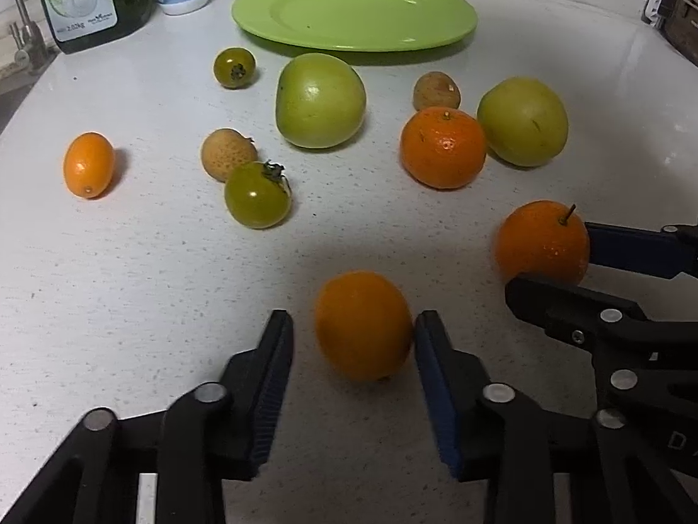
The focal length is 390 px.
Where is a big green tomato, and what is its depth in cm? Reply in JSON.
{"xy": [320, 100], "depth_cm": 17.4}
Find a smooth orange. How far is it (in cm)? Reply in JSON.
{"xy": [363, 325], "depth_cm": 11.2}
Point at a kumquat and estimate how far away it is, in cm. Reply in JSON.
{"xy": [89, 164], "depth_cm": 16.3}
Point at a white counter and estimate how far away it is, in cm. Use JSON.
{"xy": [75, 299], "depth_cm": 14.2}
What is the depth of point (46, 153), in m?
0.20
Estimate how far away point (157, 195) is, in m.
0.18
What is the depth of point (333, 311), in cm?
11.6
